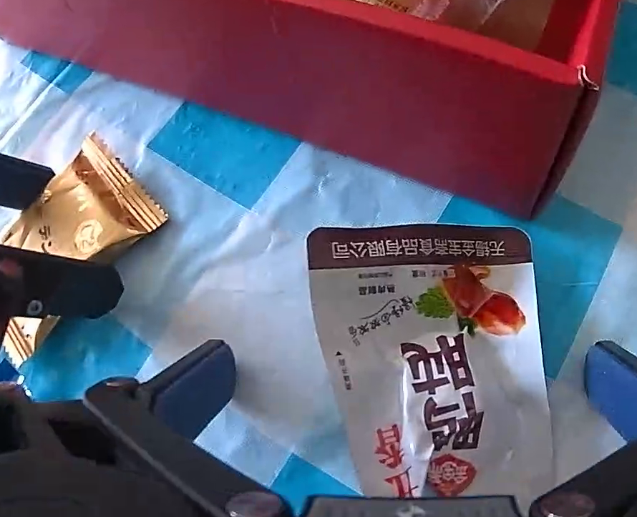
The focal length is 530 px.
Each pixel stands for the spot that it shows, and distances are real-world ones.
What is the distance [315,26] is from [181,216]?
8.6 centimetres

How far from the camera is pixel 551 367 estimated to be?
14.2cm

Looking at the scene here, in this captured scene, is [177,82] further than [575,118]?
Yes

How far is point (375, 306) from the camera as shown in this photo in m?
0.15

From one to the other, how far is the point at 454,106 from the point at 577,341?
78mm

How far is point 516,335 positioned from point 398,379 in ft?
0.11

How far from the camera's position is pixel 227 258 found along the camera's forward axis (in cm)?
17.3

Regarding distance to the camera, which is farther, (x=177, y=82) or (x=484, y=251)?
(x=177, y=82)

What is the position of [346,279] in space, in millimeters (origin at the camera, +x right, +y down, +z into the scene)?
(8, 6, 149)

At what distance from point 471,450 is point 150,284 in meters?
0.11

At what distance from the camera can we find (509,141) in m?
0.13

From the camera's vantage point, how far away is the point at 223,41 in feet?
0.48

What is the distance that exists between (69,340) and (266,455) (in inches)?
3.17

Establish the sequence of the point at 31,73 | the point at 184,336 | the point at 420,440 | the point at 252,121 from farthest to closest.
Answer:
the point at 31,73 → the point at 252,121 → the point at 184,336 → the point at 420,440

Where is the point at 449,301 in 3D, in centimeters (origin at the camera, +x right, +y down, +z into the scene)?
(3.6, 1.2, 14.3)

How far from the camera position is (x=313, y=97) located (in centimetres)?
15.4

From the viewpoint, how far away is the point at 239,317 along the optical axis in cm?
16.5

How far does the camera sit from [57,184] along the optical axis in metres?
0.18

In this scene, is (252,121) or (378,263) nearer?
(378,263)

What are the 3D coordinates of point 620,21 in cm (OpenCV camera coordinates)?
(12.5, -10.0, 18.2)

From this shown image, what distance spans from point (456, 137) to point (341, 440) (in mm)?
91

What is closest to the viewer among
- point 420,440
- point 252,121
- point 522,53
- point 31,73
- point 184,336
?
point 522,53

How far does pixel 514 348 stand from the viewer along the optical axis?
138 mm
